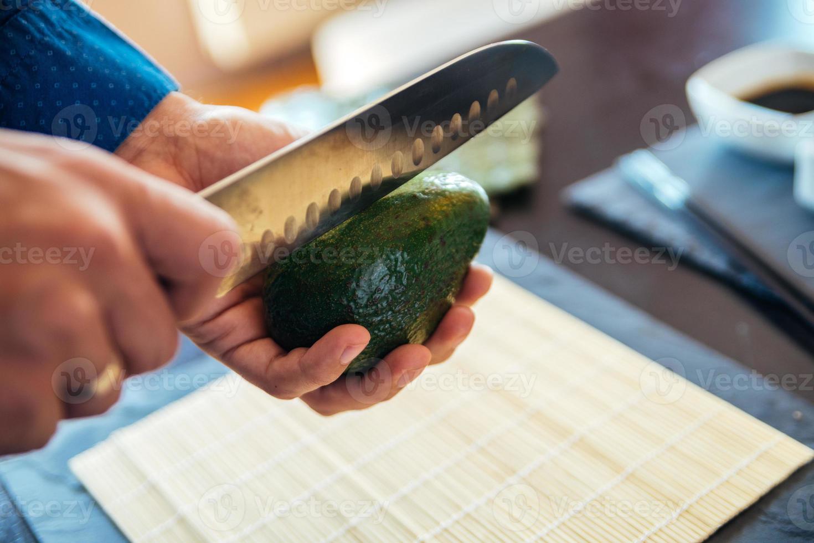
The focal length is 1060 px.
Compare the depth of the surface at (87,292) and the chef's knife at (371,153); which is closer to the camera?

Of the two, the surface at (87,292) and the chef's knife at (371,153), the one nearest the camera is the surface at (87,292).

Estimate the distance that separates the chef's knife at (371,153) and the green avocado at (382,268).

The 3D distance between the chef's knife at (371,153) and the green avocado at (382,268) comes to 49mm.

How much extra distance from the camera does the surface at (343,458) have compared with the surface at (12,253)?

Relative to the surface at (12,253), the surface at (343,458) is further back by 188mm.

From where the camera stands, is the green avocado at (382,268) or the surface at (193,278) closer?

Of the surface at (193,278) and the green avocado at (382,268), the one nearer the lens is the surface at (193,278).

